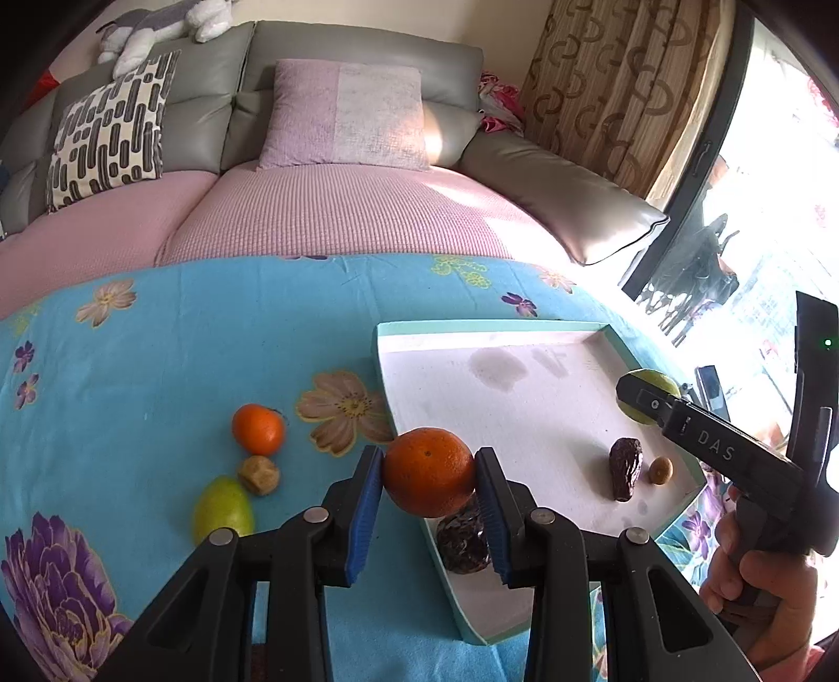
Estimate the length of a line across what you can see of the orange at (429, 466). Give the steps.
True size ≈ 3.4 cm
Edge pixels: (429, 427), (429, 518)
Size in the image = 518 - 427 = 91 px
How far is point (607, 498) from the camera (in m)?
0.224
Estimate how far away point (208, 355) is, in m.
0.220
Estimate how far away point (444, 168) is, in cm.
83.0
